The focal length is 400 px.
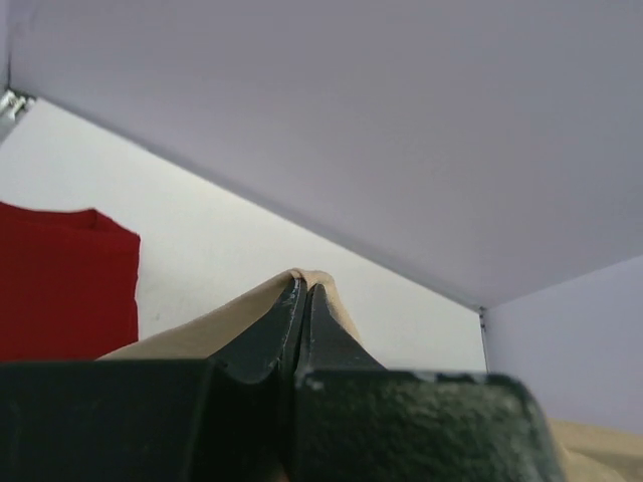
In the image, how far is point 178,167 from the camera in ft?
2.440

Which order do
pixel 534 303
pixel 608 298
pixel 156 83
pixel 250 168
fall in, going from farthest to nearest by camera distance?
pixel 534 303 > pixel 608 298 > pixel 250 168 > pixel 156 83

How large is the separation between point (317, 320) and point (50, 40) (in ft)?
2.188

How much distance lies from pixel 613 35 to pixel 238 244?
24.79 inches

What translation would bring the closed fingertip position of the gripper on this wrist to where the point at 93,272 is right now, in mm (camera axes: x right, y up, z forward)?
(-312, -21, 402)

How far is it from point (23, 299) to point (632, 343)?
3.587ft

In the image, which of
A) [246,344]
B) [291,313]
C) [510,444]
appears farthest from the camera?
[291,313]

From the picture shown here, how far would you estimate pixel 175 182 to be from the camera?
726mm

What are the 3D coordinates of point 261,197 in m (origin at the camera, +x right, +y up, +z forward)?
(-0.117, 0.097, 0.800)

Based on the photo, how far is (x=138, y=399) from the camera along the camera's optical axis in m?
0.031

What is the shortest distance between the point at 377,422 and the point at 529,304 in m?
1.170

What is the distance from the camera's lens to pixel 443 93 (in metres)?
0.561

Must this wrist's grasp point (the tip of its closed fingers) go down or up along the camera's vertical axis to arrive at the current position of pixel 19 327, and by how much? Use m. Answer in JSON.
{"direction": "down", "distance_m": 0.083}

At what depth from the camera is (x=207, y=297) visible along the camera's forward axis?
664mm

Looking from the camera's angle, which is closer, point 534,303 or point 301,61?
point 301,61

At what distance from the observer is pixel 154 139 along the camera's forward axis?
2.280 feet

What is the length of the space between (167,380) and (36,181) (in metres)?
0.699

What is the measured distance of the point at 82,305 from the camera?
524 mm

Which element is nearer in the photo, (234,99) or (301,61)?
(301,61)

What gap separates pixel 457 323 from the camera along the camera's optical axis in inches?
40.94

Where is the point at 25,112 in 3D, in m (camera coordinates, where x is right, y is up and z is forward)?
(-0.467, 0.211, 0.621)

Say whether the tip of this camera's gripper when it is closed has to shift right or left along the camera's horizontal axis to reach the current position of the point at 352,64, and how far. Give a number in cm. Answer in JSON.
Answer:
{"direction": "right", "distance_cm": 5.0}

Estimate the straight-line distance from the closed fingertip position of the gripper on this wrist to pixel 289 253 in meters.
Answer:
0.664

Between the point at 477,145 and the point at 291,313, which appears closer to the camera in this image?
the point at 291,313

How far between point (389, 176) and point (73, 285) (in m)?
0.526

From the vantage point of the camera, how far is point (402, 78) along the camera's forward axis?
1.797 feet

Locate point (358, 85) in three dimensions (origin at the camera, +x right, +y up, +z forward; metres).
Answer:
(0.055, 0.229, 0.564)
